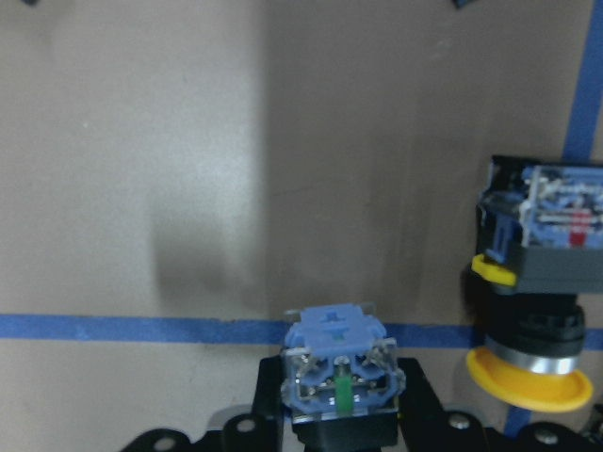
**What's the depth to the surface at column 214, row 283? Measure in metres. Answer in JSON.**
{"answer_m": 0.155}

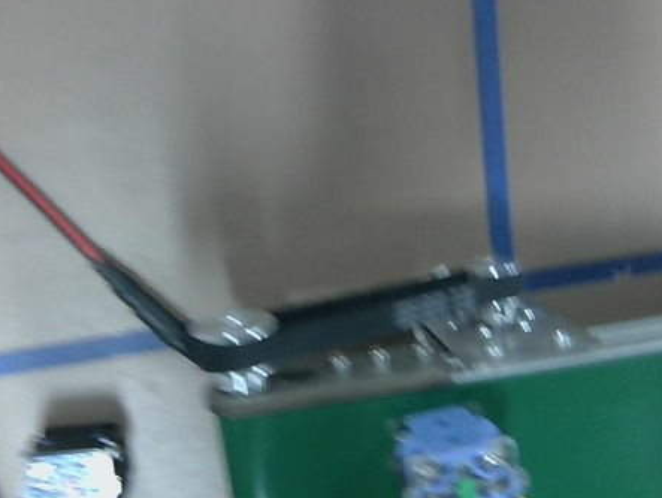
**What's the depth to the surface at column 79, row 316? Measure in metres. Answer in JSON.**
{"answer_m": 0.280}

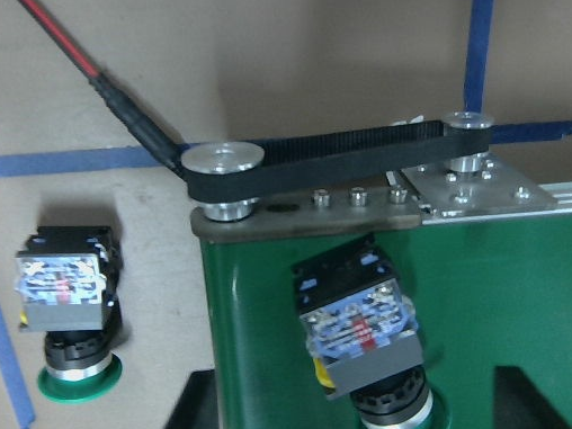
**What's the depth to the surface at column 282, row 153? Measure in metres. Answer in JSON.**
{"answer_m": 0.186}

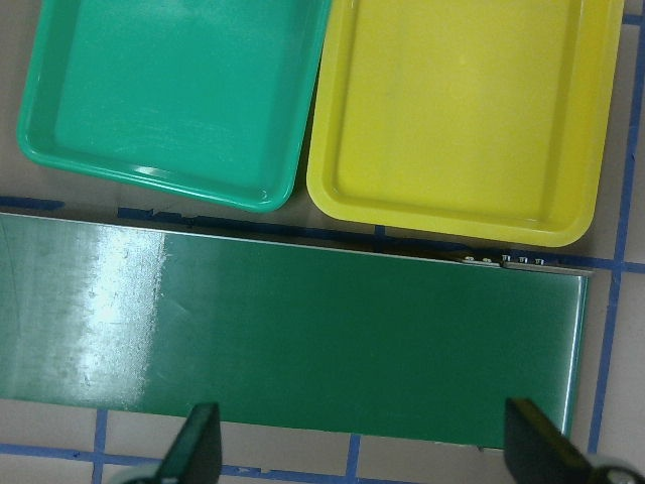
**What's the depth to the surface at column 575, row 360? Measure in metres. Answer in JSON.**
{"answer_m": 0.387}

